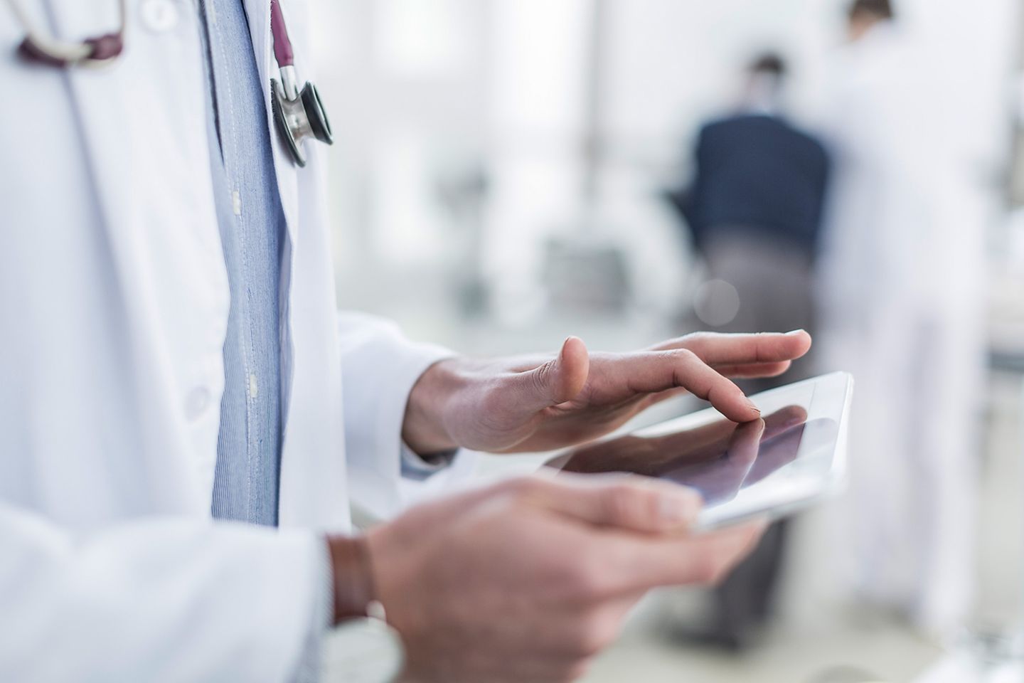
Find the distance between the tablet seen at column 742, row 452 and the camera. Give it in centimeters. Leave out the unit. 72.8
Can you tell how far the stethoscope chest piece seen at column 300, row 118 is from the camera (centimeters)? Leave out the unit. 85.0
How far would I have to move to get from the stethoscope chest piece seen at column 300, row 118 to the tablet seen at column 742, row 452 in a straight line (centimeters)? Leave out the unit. 34.6
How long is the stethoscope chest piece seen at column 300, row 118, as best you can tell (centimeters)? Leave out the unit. 5.6
